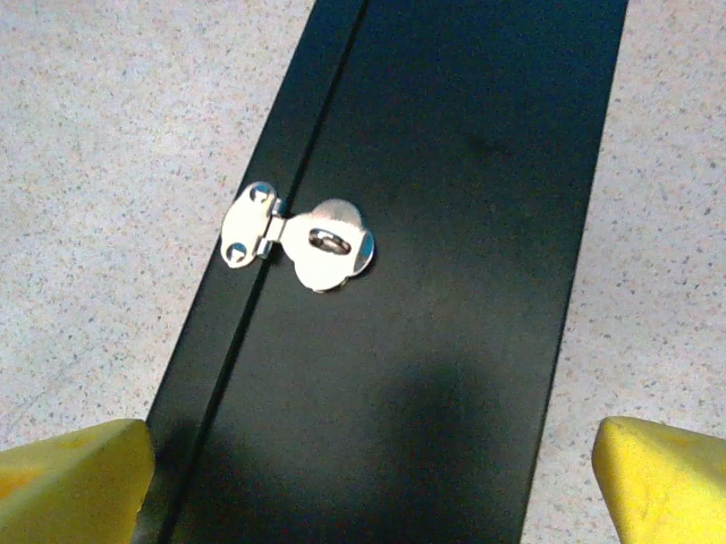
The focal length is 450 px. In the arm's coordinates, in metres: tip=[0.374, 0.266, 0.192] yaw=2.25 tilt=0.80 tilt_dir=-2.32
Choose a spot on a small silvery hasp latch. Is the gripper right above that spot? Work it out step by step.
Small silvery hasp latch: at (301, 240)
Going straight down, the gripper lands at: (372, 441)
Gap right in the image ≈ -0.016 m
Gap up in the image ≈ 0.046 m
Image right, in the arm's axes = (cos(yaw), sin(yaw)) = (cos(2.25), sin(2.25)) = (-0.628, 0.778)
Image up, in the arm's axes = (-sin(yaw), cos(yaw)) = (-0.778, -0.628)
Move = gap right × image right + gap up × image up = -0.016 × (-0.628, 0.778) + 0.046 × (-0.778, -0.628) = (-0.026, -0.041) m
Goal = tip + move = (0.374, 0.266) + (-0.026, -0.041) = (0.348, 0.225) m
Distance to move = √((-0.026)² + (-0.041)²) = 0.049 m
Lined up (within 0.02 m)? 0.049 ≥ 0.02, so no
